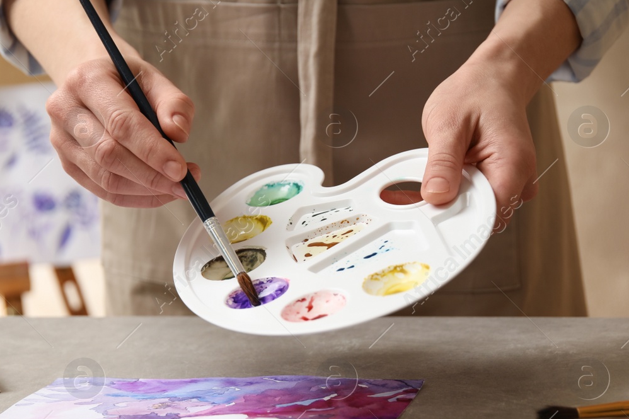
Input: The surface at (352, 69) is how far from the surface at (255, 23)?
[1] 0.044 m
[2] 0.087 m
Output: [2]
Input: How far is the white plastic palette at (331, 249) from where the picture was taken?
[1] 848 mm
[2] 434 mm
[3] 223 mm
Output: [1]
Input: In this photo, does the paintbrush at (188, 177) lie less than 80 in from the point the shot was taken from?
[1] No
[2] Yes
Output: [2]
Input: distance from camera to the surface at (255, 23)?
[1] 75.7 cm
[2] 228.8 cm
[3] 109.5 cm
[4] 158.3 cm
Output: [3]
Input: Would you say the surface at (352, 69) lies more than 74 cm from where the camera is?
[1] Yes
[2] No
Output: [1]
